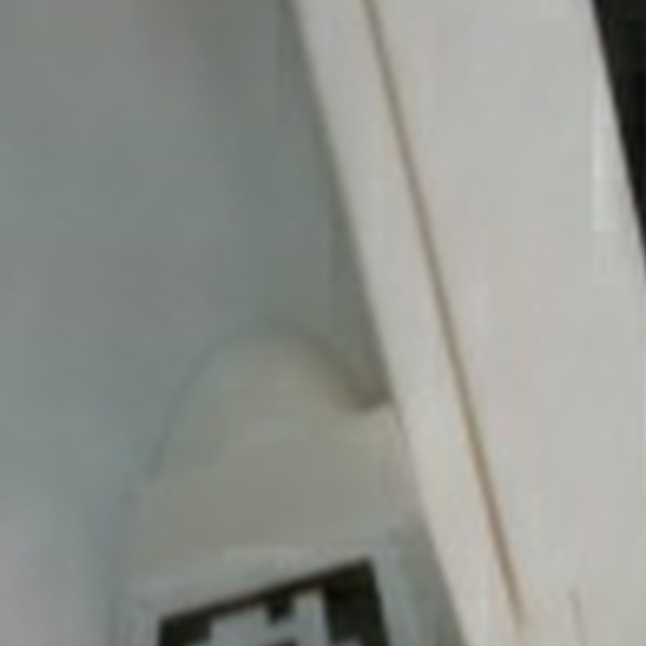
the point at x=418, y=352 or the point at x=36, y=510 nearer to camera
The point at x=418, y=352.
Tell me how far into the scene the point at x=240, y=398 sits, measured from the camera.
Approximately 13.6 cm.
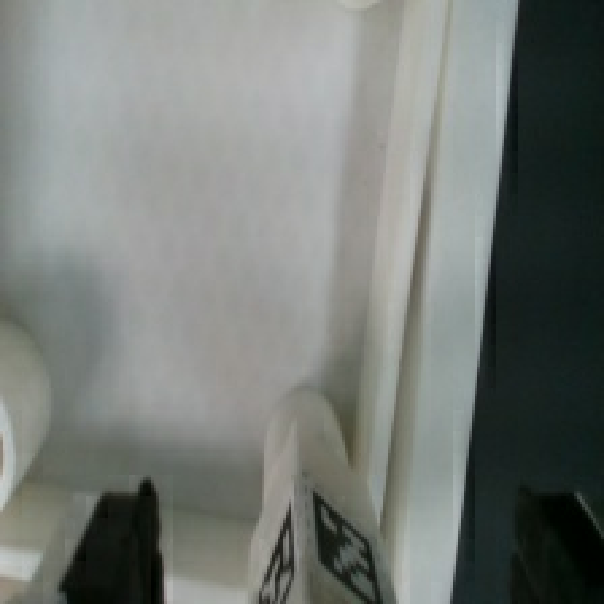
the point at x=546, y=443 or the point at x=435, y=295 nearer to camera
The point at x=435, y=295.
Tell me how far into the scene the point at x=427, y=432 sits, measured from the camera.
Approximately 15.2 cm.
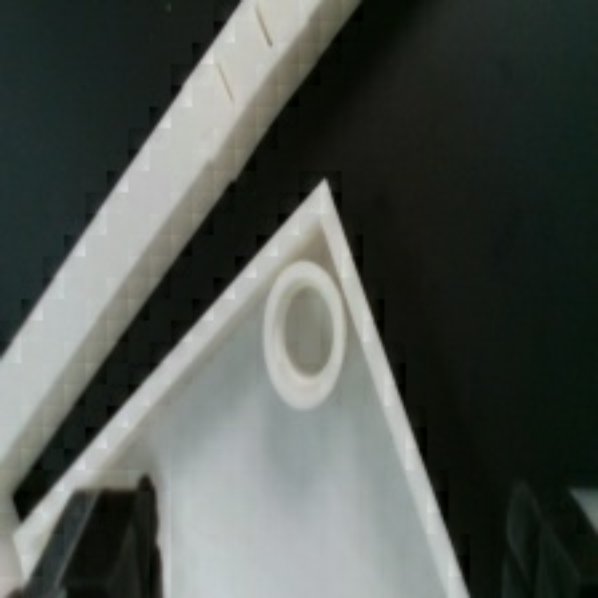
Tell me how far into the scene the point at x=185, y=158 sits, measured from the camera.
Approximately 17.7 cm.
